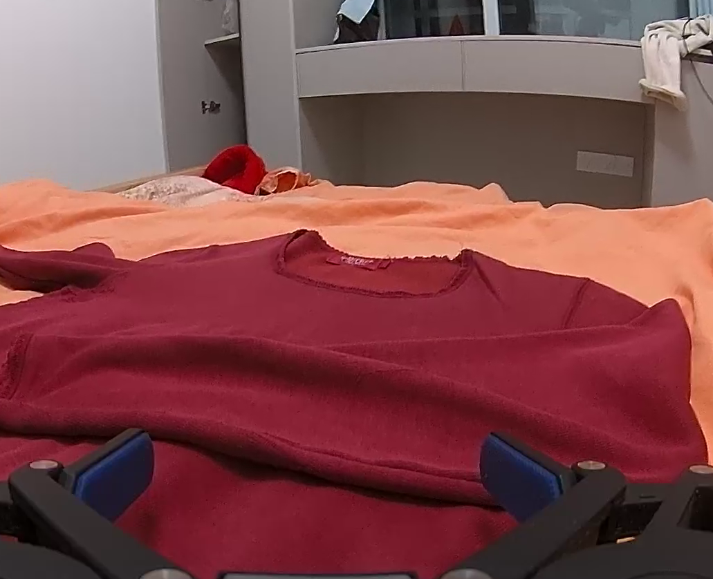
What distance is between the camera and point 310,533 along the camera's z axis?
0.15 metres

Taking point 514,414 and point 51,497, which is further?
point 514,414

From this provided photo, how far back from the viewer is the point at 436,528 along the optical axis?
0.528ft

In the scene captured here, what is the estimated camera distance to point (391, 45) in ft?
5.68

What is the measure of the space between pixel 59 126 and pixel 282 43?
0.93 metres

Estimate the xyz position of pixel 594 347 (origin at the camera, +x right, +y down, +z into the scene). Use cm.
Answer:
(13.5, 3.2, 27.2)

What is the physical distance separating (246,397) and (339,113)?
84.47 inches

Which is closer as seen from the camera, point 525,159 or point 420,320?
point 420,320

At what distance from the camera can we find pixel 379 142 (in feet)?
7.80

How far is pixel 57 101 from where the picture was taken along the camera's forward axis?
1.62 meters

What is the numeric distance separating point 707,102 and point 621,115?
576 millimetres

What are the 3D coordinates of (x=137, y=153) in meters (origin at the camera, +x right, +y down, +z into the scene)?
(-0.905, -0.577, 1.987)

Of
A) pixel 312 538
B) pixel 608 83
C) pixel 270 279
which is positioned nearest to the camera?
pixel 312 538

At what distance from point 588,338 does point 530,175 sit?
1.98 m

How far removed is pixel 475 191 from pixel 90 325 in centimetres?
105.2

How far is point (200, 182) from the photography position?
1.17 metres

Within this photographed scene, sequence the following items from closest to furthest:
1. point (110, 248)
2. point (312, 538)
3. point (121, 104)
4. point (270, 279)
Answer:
point (312, 538)
point (270, 279)
point (110, 248)
point (121, 104)

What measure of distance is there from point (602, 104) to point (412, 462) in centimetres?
209.7

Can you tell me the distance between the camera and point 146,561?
2.37 inches

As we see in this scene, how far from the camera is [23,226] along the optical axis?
0.65 m

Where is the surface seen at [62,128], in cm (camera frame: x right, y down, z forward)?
(-109.1, -62.0, 166.6)

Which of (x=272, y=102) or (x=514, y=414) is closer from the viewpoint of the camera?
(x=514, y=414)

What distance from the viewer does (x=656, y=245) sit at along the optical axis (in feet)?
1.51
